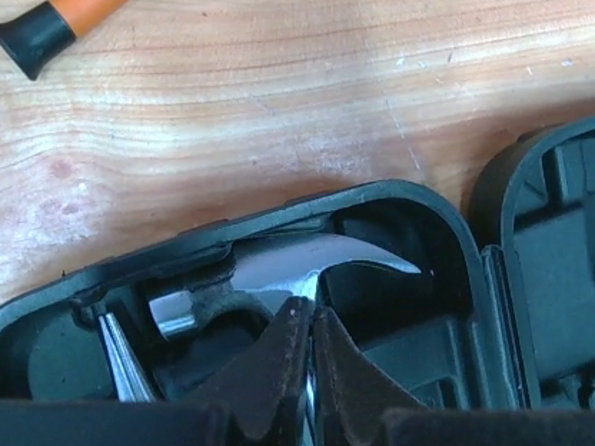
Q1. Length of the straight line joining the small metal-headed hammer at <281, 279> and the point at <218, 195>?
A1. roughly 3.8 centimeters

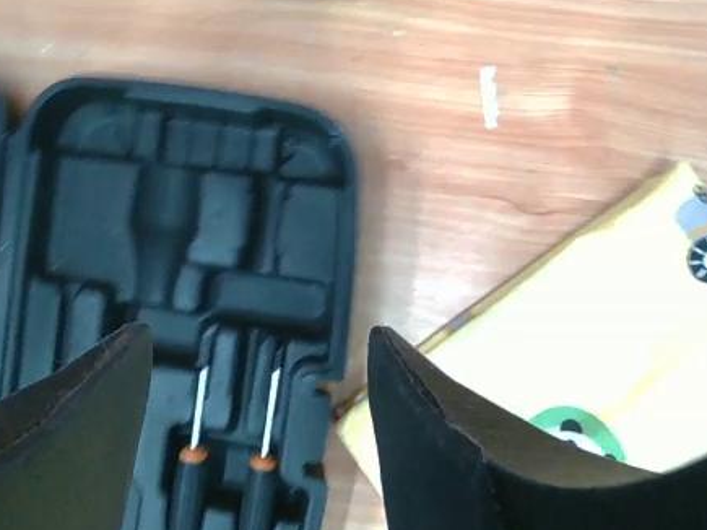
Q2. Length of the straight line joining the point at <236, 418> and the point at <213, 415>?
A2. roughly 1.0 centimeters

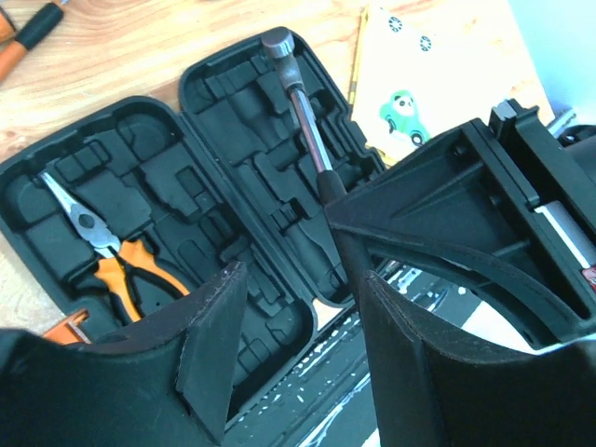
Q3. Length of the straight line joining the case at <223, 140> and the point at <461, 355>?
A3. roughly 29.8 centimeters

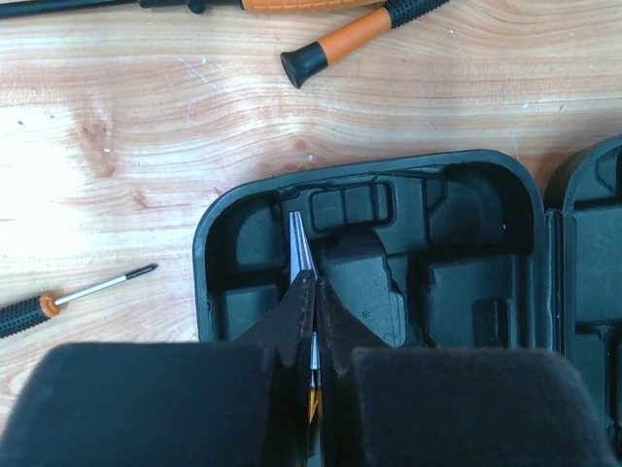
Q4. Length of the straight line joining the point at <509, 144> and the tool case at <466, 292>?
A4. roughly 7.6 centimeters

